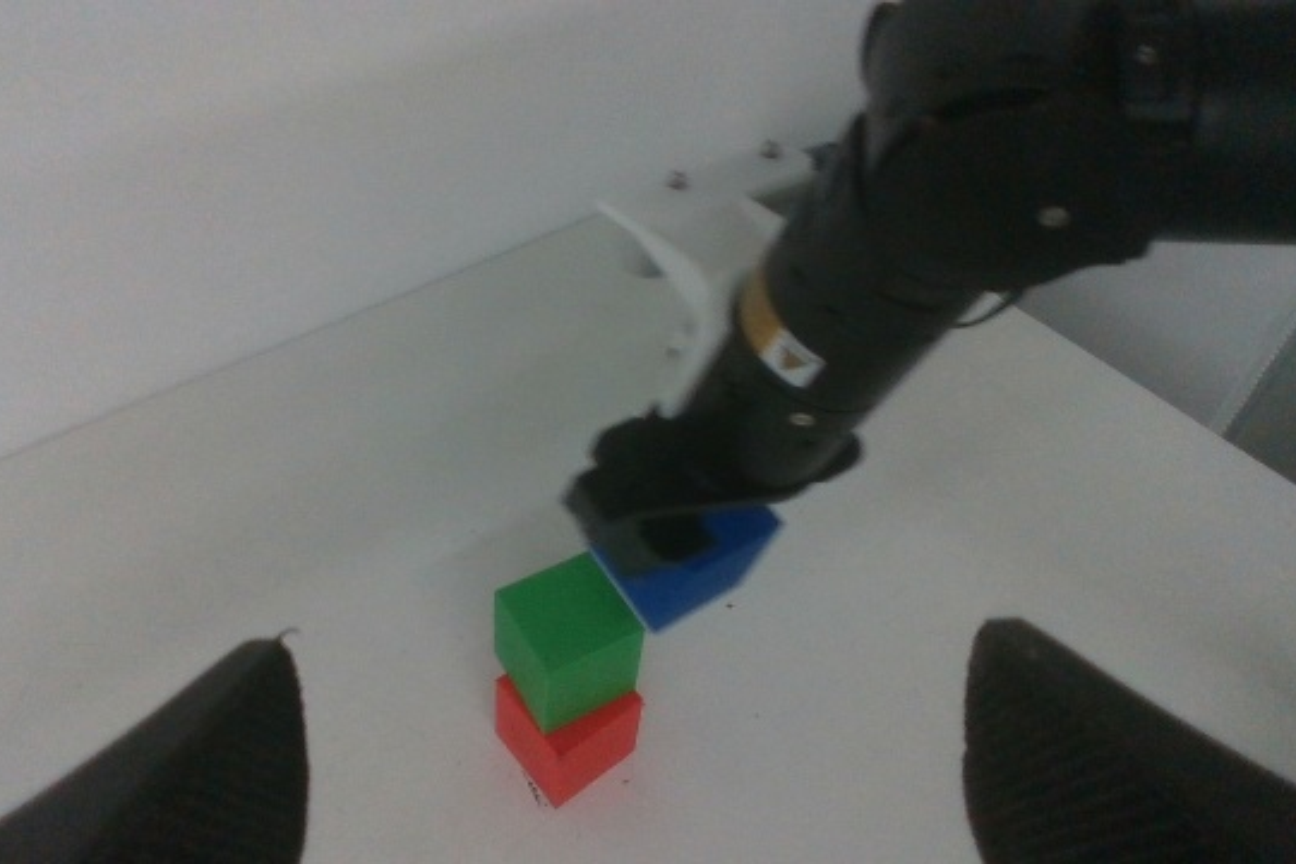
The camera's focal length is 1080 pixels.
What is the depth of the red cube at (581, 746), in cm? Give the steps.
Physical size ≈ 6.3 cm
Edges: (500, 736), (628, 753)
Apparent size = √((628 - 500)² + (753 - 736)²) = 129 px
Distance = focal length · physical size / apparent size = 1080 · 6.3 / 129 = 52.7 cm
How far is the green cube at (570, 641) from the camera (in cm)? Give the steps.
Physical size ≈ 6.7 cm
Edges: (535, 573), (602, 703)
Apparent size = √((602 - 535)² + (703 - 573)²) = 146 px
Distance = focal length · physical size / apparent size = 1080 · 6.7 / 146 = 49.6 cm
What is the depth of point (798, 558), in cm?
63.4
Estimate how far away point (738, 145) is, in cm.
94.6
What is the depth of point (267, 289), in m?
0.72
